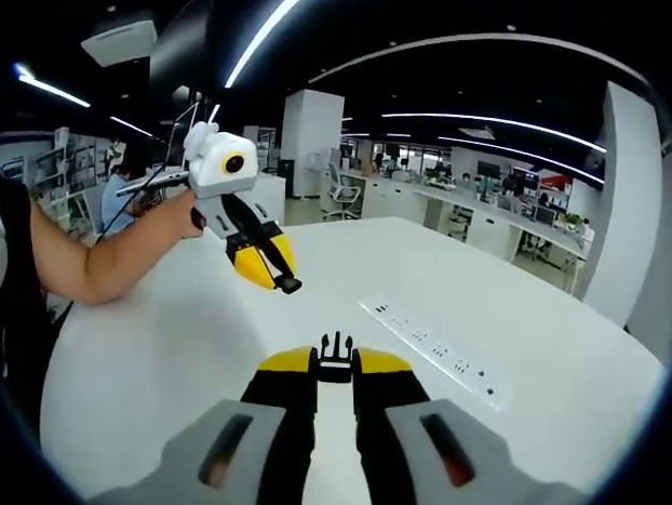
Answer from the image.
quick q: the point at (218, 180) under 19 inches from the cam? Reply YES or NO. Answer: YES
Work out how far the point at (258, 298) is from the camera's viewpoint. No need to be exact. Answer: 15 inches
How much more depth does the point at (391, 246) have than the point at (519, 334)? No need to be exact. Answer: 14 inches
Checking: how far is the point at (427, 246) from my camera right now? No need to be exact. Answer: 27 inches
The point at (192, 88) and the point at (515, 361): which is further from the camera? Answer: the point at (192, 88)
